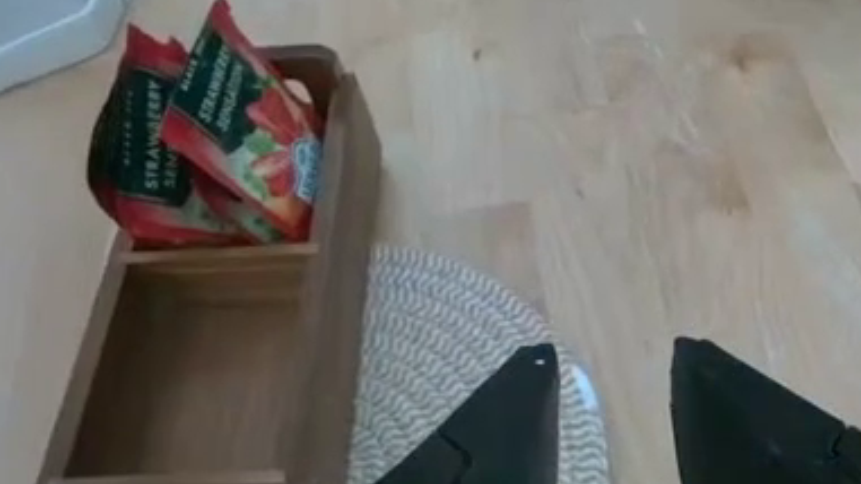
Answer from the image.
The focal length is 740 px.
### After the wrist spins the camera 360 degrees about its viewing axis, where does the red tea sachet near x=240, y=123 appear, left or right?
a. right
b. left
b

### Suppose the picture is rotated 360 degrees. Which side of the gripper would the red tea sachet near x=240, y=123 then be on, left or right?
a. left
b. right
a

